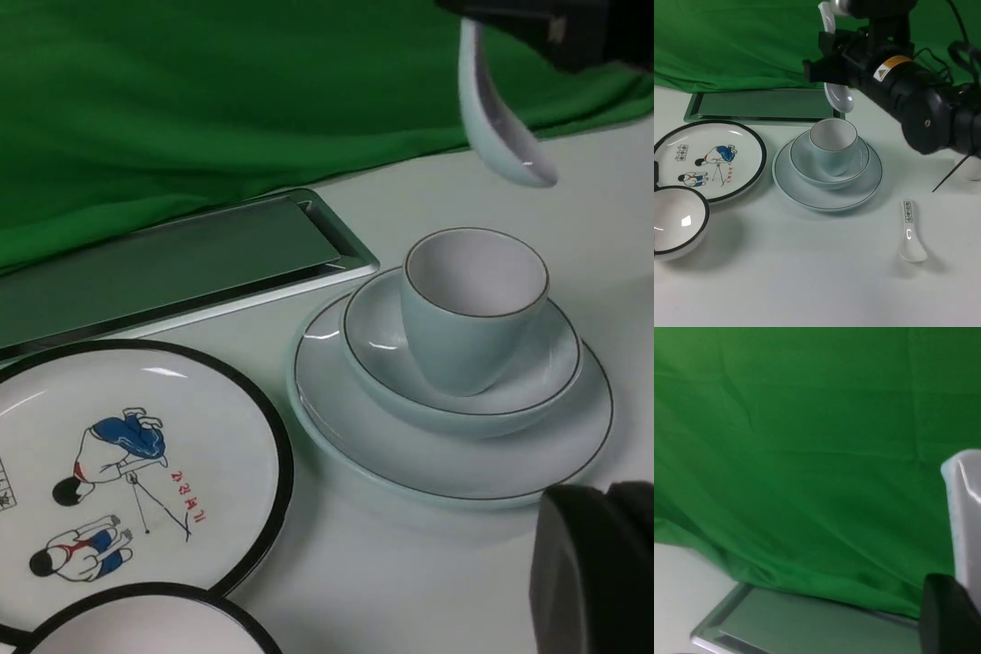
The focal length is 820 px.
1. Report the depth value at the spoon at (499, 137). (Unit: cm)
28.2 centimeters
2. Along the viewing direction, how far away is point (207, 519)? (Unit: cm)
39.6 centimeters
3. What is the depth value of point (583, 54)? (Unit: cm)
29.3 centimeters
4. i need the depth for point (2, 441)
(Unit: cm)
42.3 centimeters
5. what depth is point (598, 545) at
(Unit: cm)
10.0 centimeters
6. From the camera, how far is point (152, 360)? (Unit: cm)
46.1 centimeters
